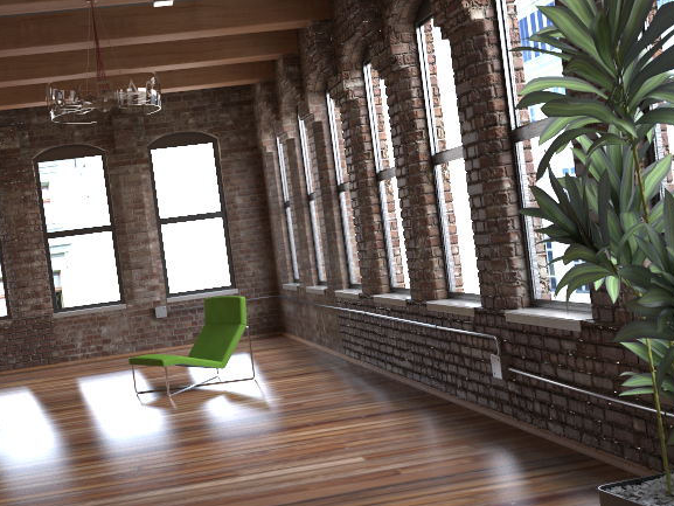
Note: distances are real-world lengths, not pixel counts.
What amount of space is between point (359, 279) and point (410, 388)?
227 centimetres

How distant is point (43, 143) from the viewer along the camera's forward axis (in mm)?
13121

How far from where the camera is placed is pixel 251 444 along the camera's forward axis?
6553 millimetres

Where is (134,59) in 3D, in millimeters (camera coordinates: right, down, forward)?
(-1994, -1914, 10121)

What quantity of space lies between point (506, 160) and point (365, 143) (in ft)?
9.77

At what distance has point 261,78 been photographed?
11895mm

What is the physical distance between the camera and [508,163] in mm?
6170

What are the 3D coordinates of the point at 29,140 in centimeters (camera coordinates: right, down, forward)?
(-395, -144, 1308)

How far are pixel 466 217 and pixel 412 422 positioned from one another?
1.44m

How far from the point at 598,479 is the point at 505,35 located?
2.65 metres

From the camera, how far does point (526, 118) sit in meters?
6.02

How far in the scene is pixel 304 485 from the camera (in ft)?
17.5

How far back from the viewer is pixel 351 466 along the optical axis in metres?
5.63

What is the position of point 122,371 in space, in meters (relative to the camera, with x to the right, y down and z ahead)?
(-2.47, 1.36, 11.72)

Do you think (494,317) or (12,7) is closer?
(494,317)

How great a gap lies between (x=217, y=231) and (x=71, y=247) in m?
1.94

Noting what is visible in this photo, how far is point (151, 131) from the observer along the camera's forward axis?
529 inches

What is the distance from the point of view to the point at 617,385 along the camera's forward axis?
4.95m

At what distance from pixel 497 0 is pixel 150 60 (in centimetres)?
491

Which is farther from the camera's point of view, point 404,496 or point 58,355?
point 58,355

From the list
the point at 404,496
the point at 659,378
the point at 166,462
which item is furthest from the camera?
the point at 166,462

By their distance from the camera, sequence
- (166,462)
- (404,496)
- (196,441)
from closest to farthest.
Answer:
(404,496) < (166,462) < (196,441)

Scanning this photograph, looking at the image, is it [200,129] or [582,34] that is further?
[200,129]
